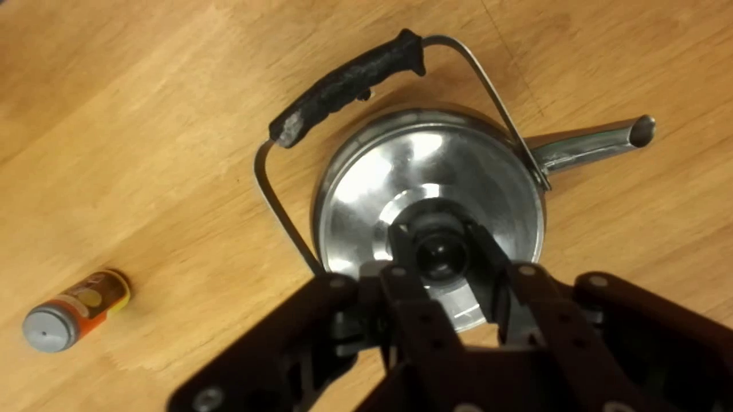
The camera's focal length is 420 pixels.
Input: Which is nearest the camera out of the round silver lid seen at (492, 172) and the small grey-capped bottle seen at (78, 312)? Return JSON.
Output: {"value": "round silver lid"}
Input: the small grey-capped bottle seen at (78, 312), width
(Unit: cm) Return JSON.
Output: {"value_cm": 2.7}
